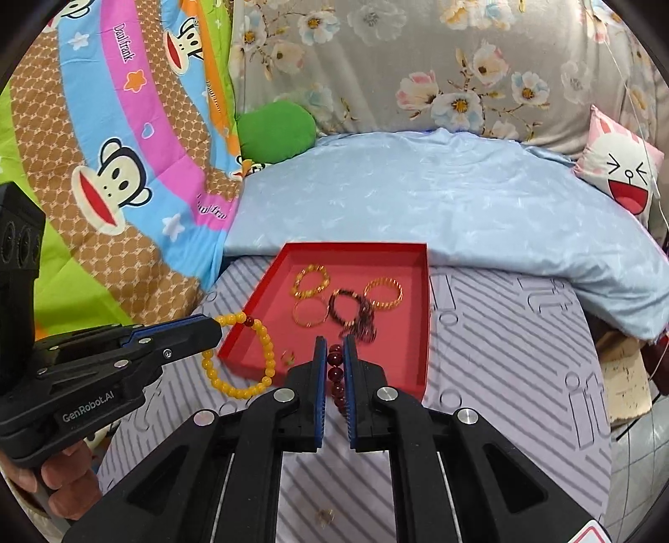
So is the point at column 464, row 454 further from the camera than 4 centimetres, would you say?
A) Yes B) No
A
depth of the point at column 134, row 297
A) 58.6 centimetres B) 22.3 centimetres C) 36.2 centimetres
C
From the camera, how far is the point at column 294, row 408?
A) 11.6 centimetres B) 7.4 centimetres
B
Depth check: is the point at column 210, row 189 in front of the point at column 131, row 175 from the camera's point of view?
A) No B) Yes
A
